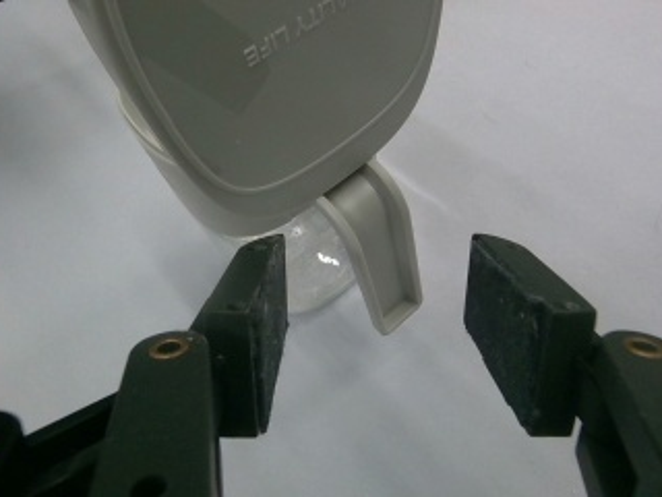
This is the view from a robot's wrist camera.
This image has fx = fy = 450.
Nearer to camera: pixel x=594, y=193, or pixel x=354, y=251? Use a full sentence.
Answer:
From the camera's viewpoint, the closer of pixel x=594, y=193 and pixel x=354, y=251 is pixel x=354, y=251.
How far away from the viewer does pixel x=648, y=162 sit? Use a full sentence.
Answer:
In this image, the depth of pixel x=648, y=162 is roughly 0.220 metres.
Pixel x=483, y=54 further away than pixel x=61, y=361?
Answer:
yes
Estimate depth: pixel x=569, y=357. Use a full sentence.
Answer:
The camera is separated from pixel x=569, y=357 by 0.072 metres.
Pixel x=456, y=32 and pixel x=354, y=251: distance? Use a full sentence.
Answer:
The straight-line distance between pixel x=456, y=32 and pixel x=354, y=251 is 0.242 metres.
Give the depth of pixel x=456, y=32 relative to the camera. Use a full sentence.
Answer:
Looking through the camera, pixel x=456, y=32 is about 0.306 metres away.
